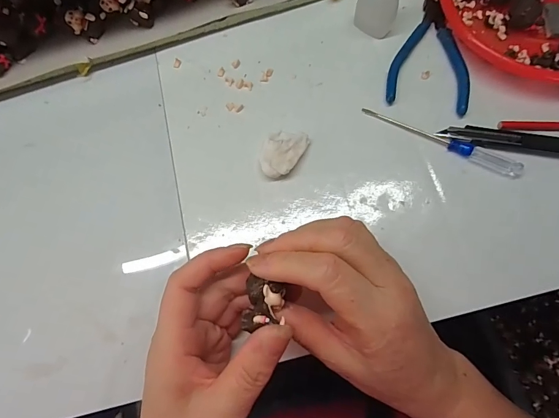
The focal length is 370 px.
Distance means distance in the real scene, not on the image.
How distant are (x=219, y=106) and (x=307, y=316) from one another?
192mm

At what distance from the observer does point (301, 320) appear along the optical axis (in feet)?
0.72

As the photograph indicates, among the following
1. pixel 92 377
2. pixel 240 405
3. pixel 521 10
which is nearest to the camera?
pixel 240 405

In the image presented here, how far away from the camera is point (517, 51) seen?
0.31 meters

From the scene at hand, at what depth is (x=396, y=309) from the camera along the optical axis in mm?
196

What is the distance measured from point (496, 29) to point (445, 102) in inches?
3.37

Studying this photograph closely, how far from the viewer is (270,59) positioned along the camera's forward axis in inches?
12.74

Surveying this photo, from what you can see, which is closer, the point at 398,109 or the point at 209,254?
the point at 209,254

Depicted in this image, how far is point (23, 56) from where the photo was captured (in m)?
0.32

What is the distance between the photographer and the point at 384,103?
307 mm

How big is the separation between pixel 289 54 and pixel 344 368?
25.5cm

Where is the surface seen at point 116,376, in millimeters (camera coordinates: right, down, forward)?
(-115, 116, 266)

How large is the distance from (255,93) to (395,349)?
0.23 meters

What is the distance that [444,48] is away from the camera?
0.32 m

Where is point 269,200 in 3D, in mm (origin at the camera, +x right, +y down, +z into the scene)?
(-8, -8, 291)

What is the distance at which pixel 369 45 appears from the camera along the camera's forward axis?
0.32m

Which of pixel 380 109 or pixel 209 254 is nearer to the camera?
pixel 209 254

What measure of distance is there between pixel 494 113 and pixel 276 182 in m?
0.19

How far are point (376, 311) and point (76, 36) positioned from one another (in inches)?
13.21

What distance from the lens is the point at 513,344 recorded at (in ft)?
2.29

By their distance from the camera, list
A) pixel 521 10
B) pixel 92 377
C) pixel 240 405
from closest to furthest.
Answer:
pixel 240 405 → pixel 92 377 → pixel 521 10

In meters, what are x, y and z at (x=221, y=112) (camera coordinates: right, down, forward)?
(-0.051, -0.085, 0.314)

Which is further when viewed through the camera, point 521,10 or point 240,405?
point 521,10
